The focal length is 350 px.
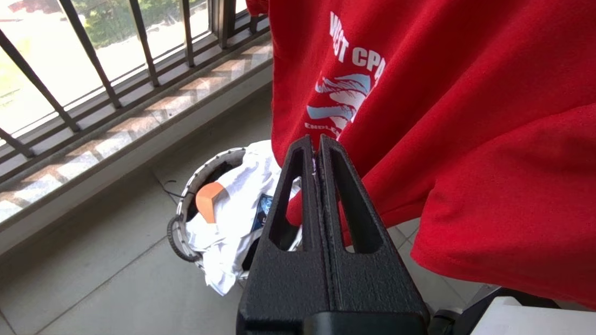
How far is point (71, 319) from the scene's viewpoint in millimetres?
1100

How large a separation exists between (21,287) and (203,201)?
27.26 inches

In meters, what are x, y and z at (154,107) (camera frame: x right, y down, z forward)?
(-0.480, -0.203, 1.160)

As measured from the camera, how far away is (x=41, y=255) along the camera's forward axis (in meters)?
1.159

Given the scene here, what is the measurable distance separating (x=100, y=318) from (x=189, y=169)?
0.576 metres

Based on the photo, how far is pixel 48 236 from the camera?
3.909 ft

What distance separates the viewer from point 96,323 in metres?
1.110

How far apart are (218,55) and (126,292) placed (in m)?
0.865

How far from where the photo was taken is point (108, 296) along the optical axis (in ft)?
3.756

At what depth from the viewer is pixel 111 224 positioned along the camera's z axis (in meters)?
1.239

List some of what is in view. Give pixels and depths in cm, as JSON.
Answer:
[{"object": "tiled floor", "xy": [100, 287], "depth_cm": 114.9}]

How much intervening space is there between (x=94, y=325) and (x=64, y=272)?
209 mm

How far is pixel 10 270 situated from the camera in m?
1.127

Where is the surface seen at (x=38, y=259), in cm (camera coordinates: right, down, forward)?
(-87.9, 31.0, 115.4)

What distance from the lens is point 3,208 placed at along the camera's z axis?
3.167 feet
